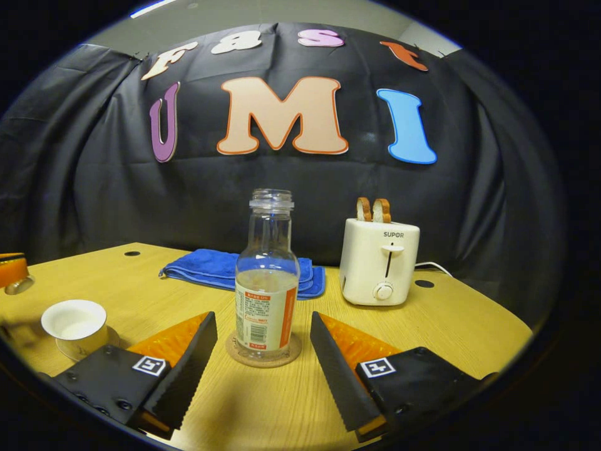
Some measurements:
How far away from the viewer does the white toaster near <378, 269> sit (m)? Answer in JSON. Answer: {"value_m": 0.307}
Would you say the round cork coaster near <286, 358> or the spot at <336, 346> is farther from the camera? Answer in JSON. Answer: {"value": "round cork coaster near <286, 358>"}
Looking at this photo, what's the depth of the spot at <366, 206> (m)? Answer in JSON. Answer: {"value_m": 0.386}
